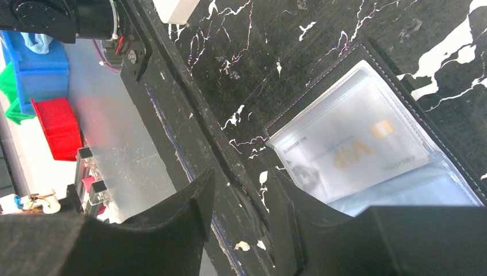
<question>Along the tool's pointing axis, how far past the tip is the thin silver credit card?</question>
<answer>Roughly 0.017 meters</answer>
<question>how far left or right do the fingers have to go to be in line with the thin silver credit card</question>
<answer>0.069 meters right</answer>
